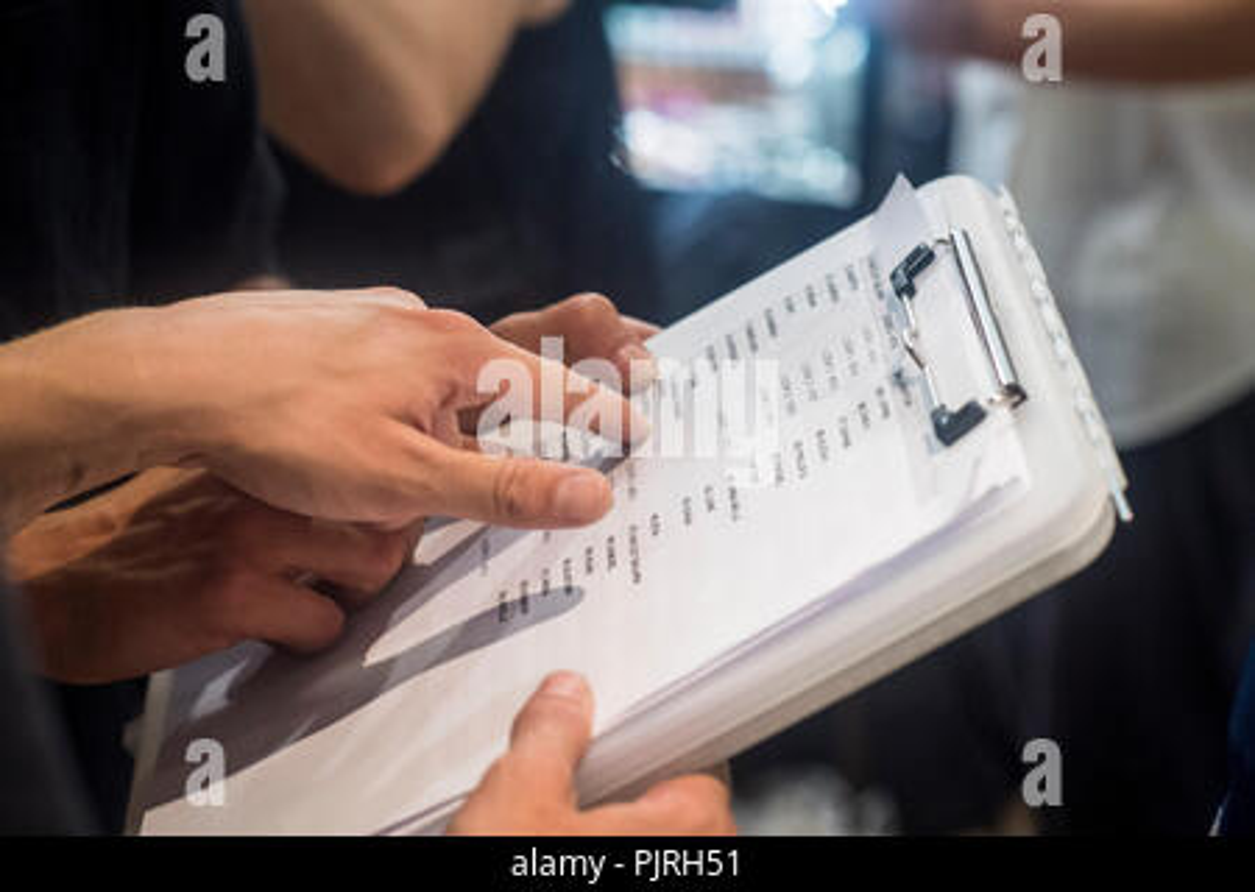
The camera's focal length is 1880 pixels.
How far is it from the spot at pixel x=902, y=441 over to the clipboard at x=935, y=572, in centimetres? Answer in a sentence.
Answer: The 3D distance between the spot at pixel x=902, y=441 and the clipboard at x=935, y=572 comes to 4.0 centimetres.
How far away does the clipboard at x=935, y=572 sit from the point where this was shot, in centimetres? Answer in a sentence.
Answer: The depth of the clipboard at x=935, y=572 is 50.1 centimetres.
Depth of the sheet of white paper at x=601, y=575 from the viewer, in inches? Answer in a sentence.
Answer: In camera coordinates, the sheet of white paper at x=601, y=575 has a depth of 22.1 inches.
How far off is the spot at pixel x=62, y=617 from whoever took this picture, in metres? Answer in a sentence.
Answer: The camera sees the spot at pixel x=62, y=617 at a depth of 0.604 metres.
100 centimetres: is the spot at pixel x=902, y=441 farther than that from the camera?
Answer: no
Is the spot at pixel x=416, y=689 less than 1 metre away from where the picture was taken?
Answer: yes
